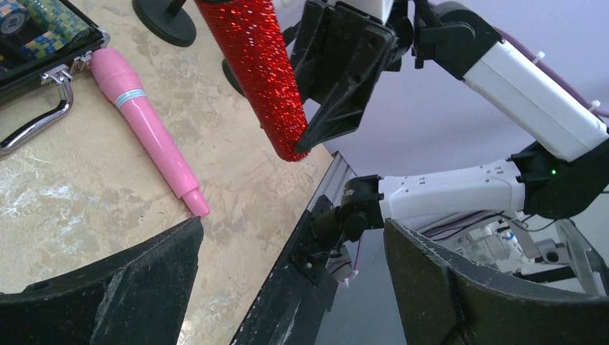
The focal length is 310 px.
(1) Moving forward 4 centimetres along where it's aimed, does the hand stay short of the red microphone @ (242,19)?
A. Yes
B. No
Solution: A. Yes
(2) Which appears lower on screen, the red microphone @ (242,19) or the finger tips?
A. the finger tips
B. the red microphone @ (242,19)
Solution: A. the finger tips
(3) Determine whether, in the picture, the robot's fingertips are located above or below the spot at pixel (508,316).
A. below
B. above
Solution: B. above
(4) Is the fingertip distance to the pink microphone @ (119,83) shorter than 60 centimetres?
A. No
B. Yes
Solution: B. Yes
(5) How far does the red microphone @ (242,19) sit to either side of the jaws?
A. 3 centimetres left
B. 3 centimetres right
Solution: A. 3 centimetres left
